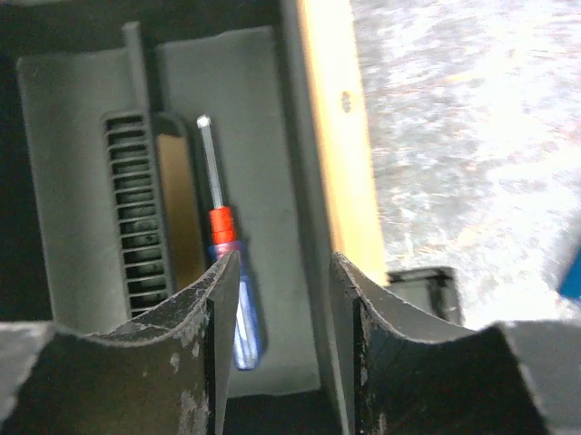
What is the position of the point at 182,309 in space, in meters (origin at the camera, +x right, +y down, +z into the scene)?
(-0.027, 0.023, 0.089)

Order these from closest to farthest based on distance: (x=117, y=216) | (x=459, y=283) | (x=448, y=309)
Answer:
(x=117, y=216) → (x=448, y=309) → (x=459, y=283)

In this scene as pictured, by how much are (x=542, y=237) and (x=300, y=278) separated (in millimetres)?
294

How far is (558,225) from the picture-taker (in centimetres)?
37.4

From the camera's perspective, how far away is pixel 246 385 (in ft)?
0.778

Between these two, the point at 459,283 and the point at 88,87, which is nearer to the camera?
the point at 88,87

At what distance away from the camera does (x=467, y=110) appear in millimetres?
376

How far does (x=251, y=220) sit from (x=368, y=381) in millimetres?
168

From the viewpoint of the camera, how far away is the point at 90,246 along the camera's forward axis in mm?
236

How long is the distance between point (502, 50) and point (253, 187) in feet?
1.090

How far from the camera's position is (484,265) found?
37.1cm

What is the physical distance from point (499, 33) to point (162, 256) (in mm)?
415

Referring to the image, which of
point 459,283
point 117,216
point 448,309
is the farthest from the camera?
point 459,283

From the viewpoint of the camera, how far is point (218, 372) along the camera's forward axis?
0.095 meters

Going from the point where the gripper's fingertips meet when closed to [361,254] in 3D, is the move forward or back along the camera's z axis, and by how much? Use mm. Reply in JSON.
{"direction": "forward", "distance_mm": 44}

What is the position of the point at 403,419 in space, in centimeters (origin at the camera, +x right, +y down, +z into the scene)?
(2.1, 3.6, 6.3)

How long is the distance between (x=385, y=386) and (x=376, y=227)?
0.450 ft

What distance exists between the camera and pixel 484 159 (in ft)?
1.229

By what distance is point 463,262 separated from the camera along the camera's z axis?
371 millimetres

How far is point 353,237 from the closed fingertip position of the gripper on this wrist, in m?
0.057

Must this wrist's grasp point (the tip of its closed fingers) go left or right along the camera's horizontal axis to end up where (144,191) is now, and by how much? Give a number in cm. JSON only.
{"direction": "left", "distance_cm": 7.5}

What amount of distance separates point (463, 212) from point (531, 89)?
15.4cm

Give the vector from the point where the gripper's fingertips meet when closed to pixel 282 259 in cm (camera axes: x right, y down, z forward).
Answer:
(-0.2, 1.0, 8.8)

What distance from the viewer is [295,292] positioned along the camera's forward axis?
23.8 cm

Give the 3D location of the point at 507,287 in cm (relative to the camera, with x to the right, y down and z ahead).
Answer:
(22.9, 7.3, 37.0)

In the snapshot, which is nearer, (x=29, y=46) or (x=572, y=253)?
(x=29, y=46)
